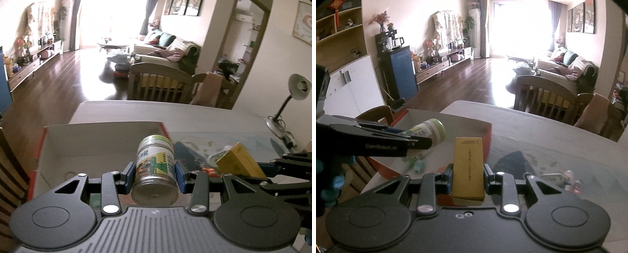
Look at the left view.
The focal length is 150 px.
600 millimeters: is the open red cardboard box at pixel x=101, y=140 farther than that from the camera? No.
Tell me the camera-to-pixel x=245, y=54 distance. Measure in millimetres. Looks like 2669 millimeters.
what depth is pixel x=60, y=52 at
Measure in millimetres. About 3225 millimeters from the camera.
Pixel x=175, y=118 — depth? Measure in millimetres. Estimated at 578 millimeters.
